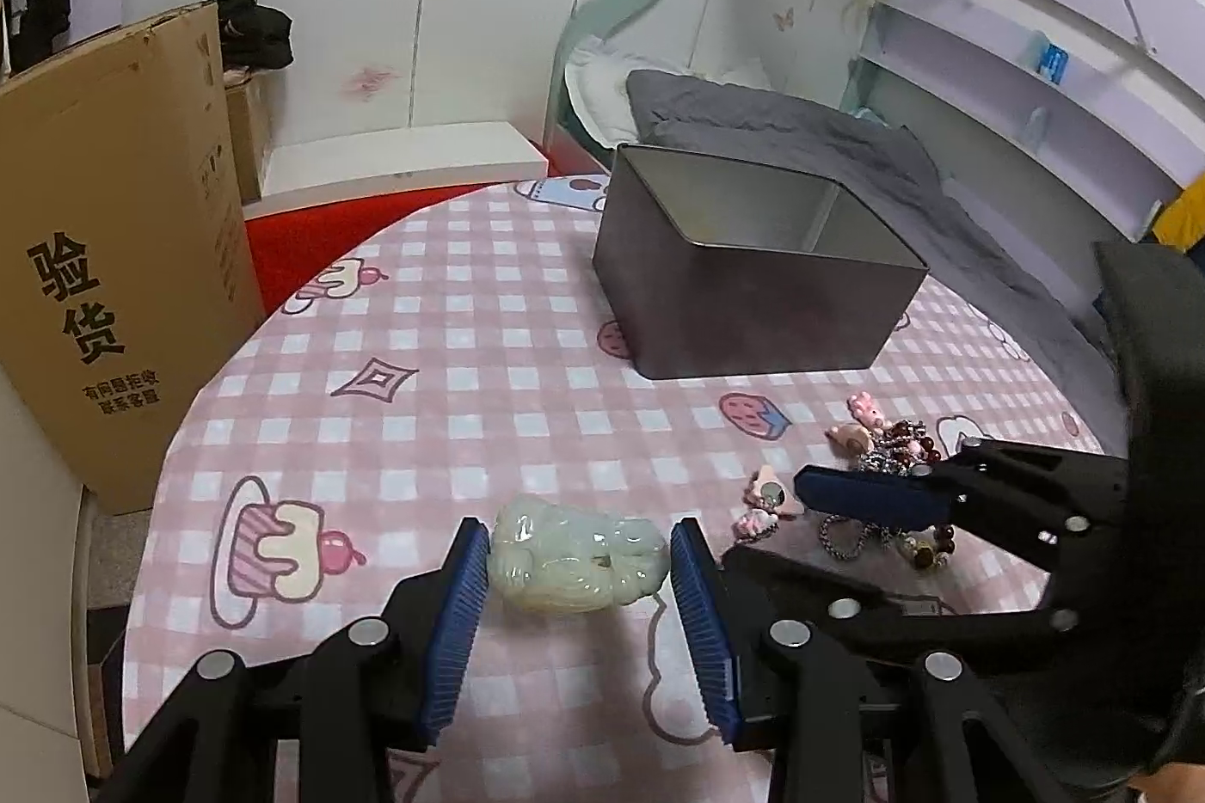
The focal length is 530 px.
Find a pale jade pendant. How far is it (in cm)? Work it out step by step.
Location: (575, 565)
Endpoints: (567, 613), (588, 508)
Span in the image = sqrt((588 - 567)**2 + (613 - 508)**2) = 107 px
Real span ~ 2.5 cm
Distance = focal length * real span / span in the image = 530 * 2.5 / 107 = 12.4 cm
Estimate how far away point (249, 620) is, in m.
0.125
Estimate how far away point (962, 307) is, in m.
0.346
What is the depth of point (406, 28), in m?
0.983
